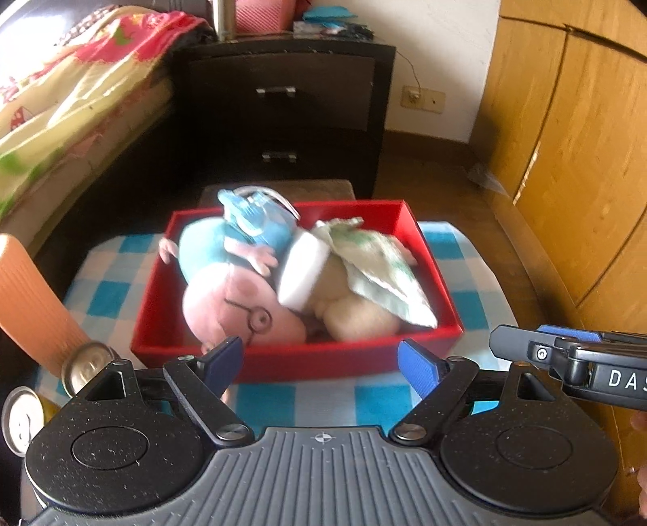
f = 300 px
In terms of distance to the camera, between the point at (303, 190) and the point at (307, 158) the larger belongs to the point at (307, 158).
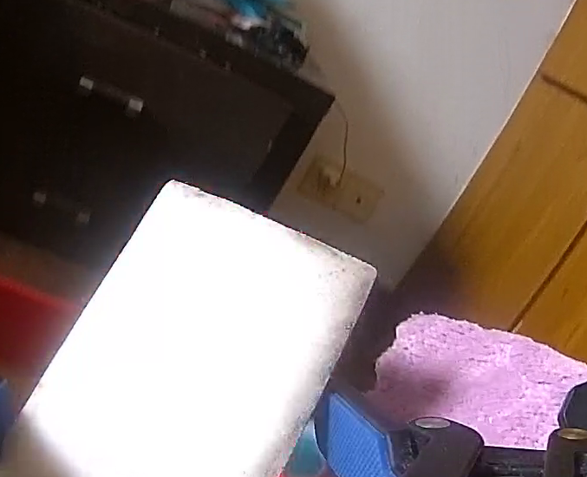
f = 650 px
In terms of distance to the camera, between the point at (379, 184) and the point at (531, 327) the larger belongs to the point at (379, 184).
